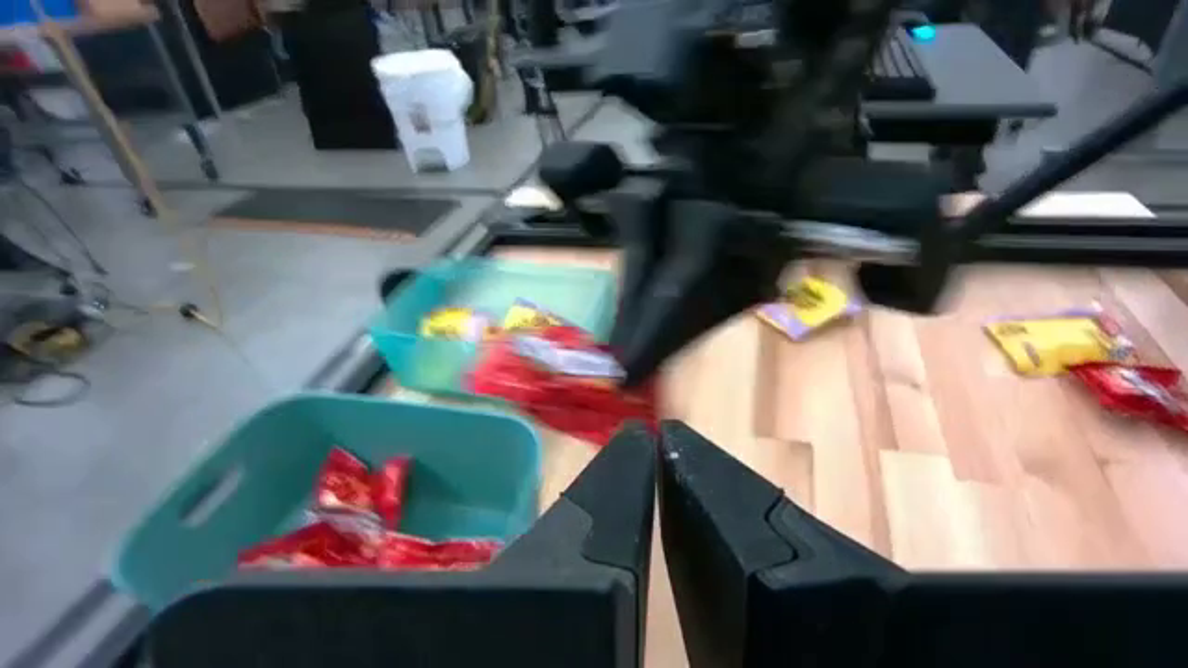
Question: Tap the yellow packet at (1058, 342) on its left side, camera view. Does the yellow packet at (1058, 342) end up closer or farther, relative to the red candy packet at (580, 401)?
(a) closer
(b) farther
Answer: b

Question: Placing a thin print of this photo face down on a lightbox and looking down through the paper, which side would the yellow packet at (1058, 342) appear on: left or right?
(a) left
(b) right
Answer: a

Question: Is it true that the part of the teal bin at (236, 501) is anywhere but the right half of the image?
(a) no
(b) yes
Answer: b

